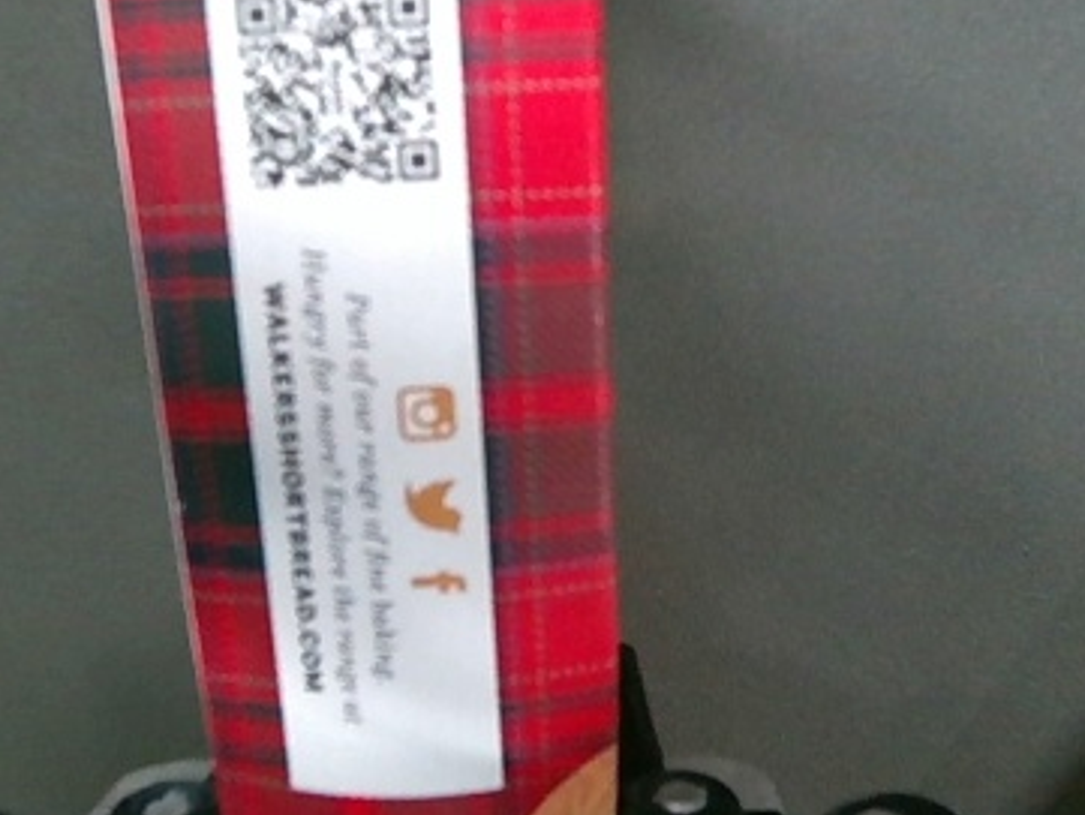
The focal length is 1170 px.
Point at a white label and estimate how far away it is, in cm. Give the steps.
Pixel: (335, 46)
Edges: (245, 384), (479, 369)
Apparent size = √((479 − 245)² + (384 − 369)²) = 234 px
Physical size ≈ 1.9 cm
Distance from the camera = focal length × physical size / apparent size = 1170 × 1.9 / 234 = 9.5 cm
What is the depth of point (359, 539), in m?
0.10
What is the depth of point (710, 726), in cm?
19.6
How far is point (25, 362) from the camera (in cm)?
18.2
